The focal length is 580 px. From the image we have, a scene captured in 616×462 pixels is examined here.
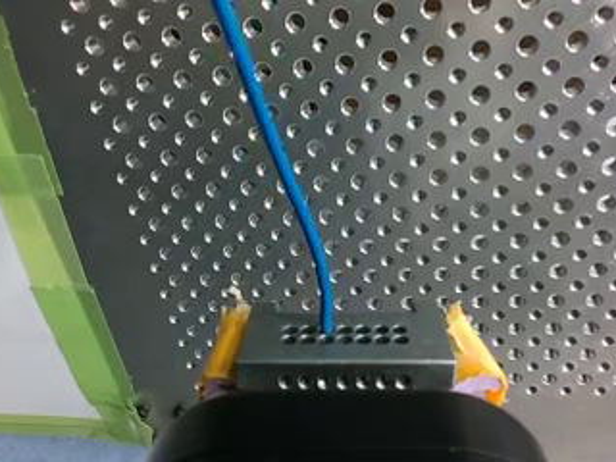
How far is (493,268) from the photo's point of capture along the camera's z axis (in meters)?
0.31

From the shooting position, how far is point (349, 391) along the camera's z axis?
85 mm

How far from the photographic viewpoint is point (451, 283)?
32.3 cm

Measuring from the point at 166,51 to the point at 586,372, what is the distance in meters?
0.29

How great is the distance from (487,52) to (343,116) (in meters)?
0.07

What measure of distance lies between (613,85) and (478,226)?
0.295 ft

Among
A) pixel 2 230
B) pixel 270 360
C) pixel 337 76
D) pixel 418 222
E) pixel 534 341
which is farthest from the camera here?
pixel 2 230

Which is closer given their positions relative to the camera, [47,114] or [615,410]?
[47,114]

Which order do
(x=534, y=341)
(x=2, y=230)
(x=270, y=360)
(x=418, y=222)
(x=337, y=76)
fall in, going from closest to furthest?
(x=270, y=360) → (x=337, y=76) → (x=418, y=222) → (x=534, y=341) → (x=2, y=230)

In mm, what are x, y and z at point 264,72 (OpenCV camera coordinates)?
(-21, -76, 283)

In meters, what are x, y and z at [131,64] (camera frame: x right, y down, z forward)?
(-0.085, -0.081, 0.289)

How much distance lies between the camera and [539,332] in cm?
32.9

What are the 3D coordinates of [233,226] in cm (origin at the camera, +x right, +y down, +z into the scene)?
(-4.2, -0.3, 32.9)

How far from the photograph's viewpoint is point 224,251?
1.113ft

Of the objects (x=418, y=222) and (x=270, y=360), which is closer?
(x=270, y=360)

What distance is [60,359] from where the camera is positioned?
0.42 metres

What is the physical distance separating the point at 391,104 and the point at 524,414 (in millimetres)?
224

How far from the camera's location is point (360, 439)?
7.5 cm

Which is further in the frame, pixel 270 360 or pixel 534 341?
pixel 534 341

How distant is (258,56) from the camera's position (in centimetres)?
27.5

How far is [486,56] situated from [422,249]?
0.347ft

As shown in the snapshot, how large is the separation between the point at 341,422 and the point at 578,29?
0.23 meters

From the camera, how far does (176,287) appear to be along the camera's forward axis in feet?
1.18
